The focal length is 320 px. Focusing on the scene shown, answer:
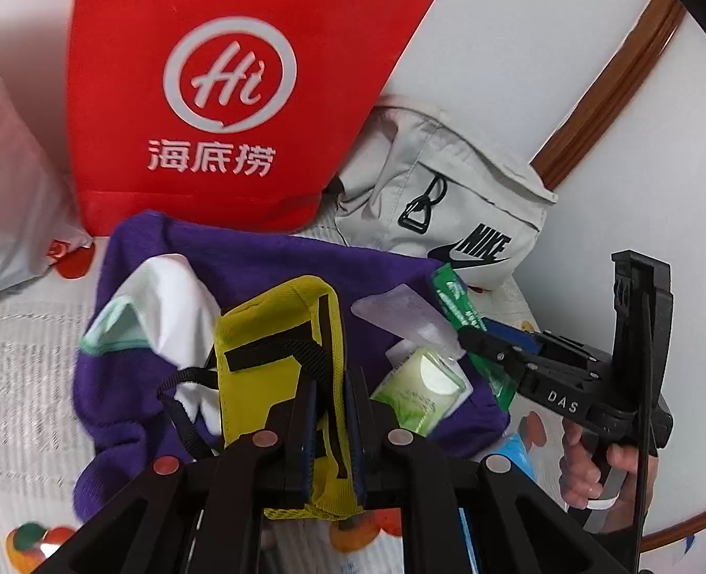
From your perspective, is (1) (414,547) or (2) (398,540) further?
(2) (398,540)

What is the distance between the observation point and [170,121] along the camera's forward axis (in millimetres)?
164

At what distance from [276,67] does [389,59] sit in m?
0.081

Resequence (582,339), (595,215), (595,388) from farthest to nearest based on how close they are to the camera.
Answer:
1. (582,339)
2. (595,215)
3. (595,388)

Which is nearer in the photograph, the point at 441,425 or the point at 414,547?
the point at 414,547

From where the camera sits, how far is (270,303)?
12.9 centimetres

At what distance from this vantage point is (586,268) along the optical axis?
0.517 meters

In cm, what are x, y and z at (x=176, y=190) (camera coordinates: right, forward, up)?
(-13.6, 21.3, 7.6)

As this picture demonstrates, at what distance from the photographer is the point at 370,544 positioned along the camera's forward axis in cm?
18.4

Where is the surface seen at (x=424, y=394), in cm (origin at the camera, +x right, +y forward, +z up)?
(5.5, 23.1, -8.2)

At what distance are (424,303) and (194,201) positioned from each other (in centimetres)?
24.0

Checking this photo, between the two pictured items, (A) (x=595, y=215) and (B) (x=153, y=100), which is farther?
(A) (x=595, y=215)

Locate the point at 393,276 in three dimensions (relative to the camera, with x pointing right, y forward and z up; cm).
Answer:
(4.3, 33.4, 1.1)

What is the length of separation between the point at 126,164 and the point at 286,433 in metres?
0.217

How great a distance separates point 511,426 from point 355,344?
0.734ft

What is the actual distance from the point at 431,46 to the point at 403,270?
0.902 feet

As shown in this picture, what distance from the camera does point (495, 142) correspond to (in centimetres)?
34.3

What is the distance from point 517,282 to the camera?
65.6 cm

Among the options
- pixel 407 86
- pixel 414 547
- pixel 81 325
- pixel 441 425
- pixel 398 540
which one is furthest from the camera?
pixel 407 86

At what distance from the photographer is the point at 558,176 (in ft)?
1.747

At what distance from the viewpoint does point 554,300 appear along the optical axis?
0.581 meters

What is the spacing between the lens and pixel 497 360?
0.671 ft

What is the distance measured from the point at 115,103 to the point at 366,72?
171mm
